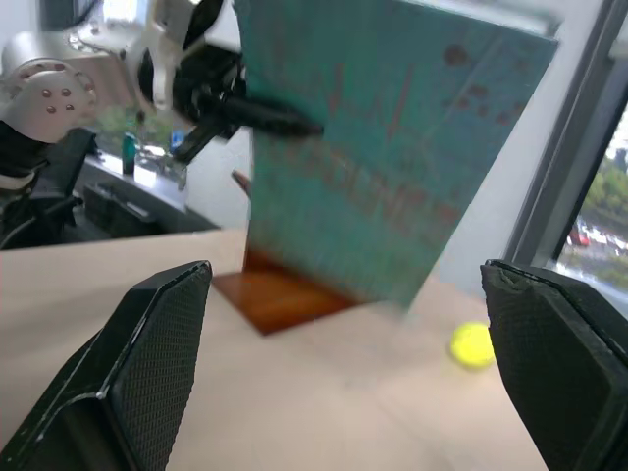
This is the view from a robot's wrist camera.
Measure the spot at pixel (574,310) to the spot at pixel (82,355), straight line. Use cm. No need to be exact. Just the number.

9

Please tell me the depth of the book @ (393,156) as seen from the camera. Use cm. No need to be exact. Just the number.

29

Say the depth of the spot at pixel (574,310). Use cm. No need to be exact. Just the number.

7

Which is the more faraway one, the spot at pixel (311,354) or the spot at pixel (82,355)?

spot at pixel (311,354)

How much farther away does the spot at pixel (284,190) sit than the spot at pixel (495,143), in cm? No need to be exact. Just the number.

8

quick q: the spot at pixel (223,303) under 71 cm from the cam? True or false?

true

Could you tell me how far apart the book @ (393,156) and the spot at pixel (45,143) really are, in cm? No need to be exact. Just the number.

27

